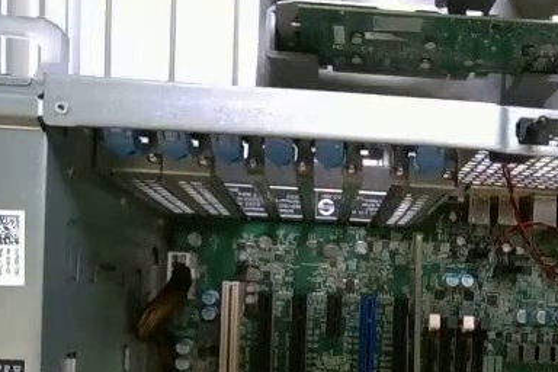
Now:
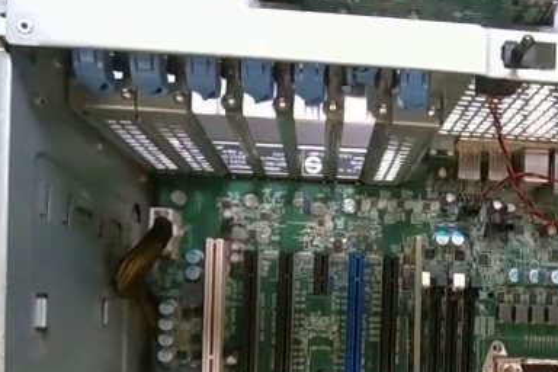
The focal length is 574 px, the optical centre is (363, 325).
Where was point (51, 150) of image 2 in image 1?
[80, 215]
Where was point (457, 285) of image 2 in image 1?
[466, 327]
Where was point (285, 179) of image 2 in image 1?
[299, 221]
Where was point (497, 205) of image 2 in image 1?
[506, 248]
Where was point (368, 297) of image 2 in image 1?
[379, 336]
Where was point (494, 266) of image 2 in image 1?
[503, 306]
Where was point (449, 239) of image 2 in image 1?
[459, 280]
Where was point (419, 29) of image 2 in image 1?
[436, 109]
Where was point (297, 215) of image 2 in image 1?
[310, 257]
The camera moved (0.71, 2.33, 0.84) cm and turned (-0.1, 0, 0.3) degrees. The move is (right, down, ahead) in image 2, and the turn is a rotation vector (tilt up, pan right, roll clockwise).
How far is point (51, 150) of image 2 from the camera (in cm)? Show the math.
In image 1: (80, 215)
Lens distortion: small
With the camera's turn undone = (80, 215) rotated by (0.1, 0, -0.3) degrees = (79, 215)
Shift in y = 215 - 150 = 65 px
Pixels from centre = 215 - 325 = -110 px
Depth = (focal length * move down - pixels from centre * move ahead) / shift = (574 * 2.33 - (-110) * 0.84) / 65 = (1337.42 - (-92.4)) / 65 = 1429.82 / 65 = 22.0 cm
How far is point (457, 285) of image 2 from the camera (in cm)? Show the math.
In image 1: (466, 327)
Lens distortion: small
With the camera's turn undone = (466, 327) rotated by (0.1, 0, -0.3) degrees = (466, 325)
Shift in y = 325 - 285 = 40 px
Pixels from centre = 325 - 325 = 0 px
Depth = (focal length * move down - pixels from centre * move ahead) / shift = (574 * 2.33 - 0 * 0.84) / 40 = (1337.42 - 0) / 40 = 1337.42 / 40 = 33.4 cm
